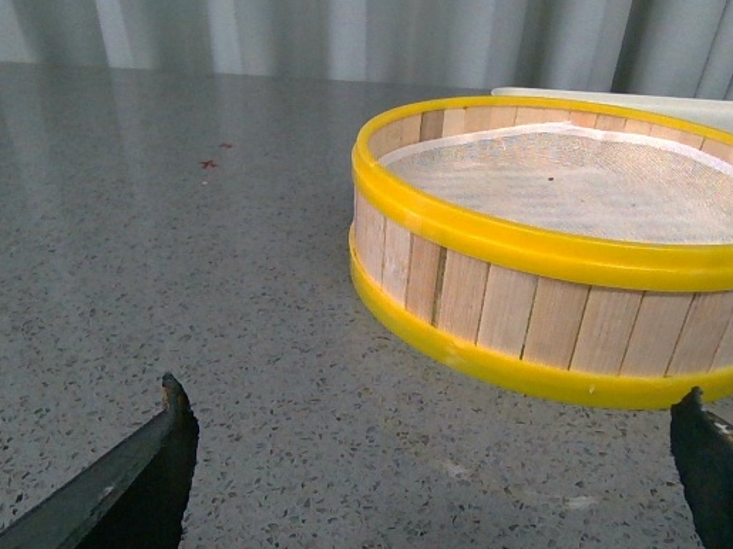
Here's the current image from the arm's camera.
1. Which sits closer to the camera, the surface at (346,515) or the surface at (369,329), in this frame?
the surface at (346,515)
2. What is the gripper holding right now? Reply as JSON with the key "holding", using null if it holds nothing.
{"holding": null}
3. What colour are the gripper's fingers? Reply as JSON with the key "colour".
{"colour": "black"}
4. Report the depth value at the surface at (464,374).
22.6 centimetres
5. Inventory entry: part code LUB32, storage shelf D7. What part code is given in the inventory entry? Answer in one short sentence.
The part code is LUB32.
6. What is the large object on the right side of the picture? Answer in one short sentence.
It is a round wooden basket with yellow bands, like a steamer basket.
